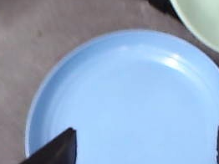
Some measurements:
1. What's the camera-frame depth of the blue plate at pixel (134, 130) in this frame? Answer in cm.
37.4 cm
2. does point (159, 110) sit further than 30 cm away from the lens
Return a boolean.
True
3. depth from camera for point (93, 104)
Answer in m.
0.393 m
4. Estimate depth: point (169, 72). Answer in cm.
39.3 cm
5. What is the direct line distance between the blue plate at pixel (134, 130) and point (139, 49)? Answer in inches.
3.5 in
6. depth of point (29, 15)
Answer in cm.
46.9 cm
